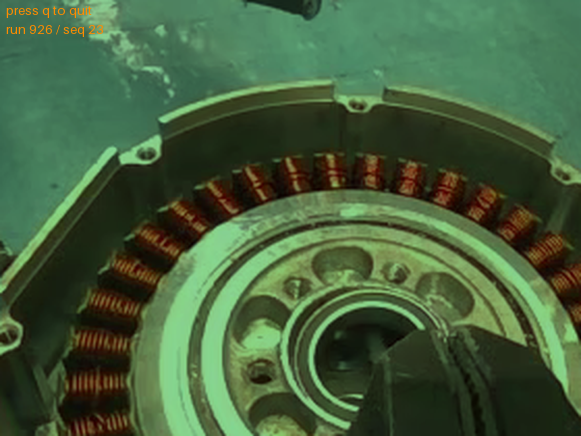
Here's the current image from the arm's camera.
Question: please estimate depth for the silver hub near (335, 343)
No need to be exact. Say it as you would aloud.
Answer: Five inches

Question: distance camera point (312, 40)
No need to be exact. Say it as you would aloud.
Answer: Eight inches

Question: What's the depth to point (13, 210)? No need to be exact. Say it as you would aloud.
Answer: Six inches

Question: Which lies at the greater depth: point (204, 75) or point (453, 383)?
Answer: Point (204, 75)

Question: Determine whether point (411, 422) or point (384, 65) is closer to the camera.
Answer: Point (411, 422)

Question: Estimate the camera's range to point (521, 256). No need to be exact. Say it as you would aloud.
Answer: Five inches

